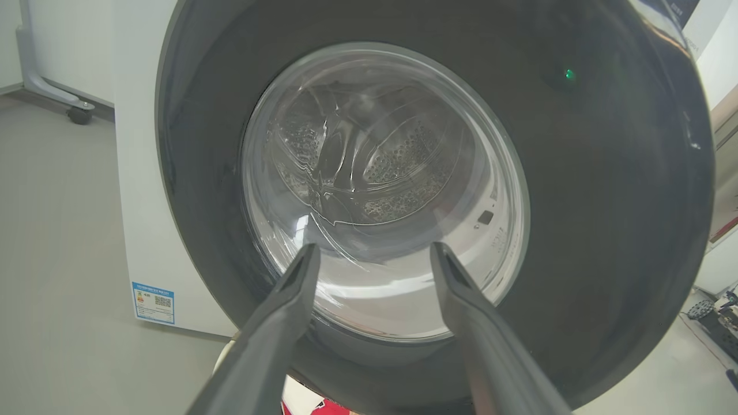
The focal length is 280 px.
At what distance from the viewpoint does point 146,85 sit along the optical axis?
0.250 meters
